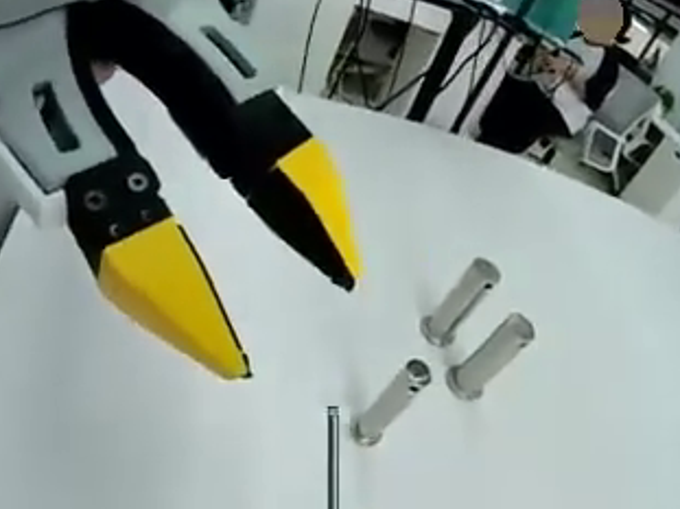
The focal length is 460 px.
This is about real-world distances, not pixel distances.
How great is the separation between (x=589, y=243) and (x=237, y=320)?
461 millimetres

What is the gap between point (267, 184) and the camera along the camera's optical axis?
142mm

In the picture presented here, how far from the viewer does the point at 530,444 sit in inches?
10.44

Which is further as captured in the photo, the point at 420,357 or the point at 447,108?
the point at 447,108

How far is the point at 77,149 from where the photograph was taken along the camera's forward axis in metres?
0.10

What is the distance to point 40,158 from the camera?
0.321ft

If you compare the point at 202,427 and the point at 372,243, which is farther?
the point at 372,243

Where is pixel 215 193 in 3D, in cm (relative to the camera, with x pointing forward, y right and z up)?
(33.3, -9.1, 4.7)

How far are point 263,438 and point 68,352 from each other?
4.35 inches

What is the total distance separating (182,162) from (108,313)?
159mm

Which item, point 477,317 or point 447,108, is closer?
point 477,317

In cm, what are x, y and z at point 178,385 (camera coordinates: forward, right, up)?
(21.5, -8.1, -6.4)

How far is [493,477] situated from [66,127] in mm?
267

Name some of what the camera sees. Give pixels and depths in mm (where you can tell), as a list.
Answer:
- metal pins [396,398]: 201 mm
- cotter pin [333,475]

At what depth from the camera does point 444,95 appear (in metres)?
2.09

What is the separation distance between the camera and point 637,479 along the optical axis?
27.6 centimetres

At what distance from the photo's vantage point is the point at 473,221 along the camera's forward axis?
0.44 m

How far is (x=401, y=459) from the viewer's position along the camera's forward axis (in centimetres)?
22.7
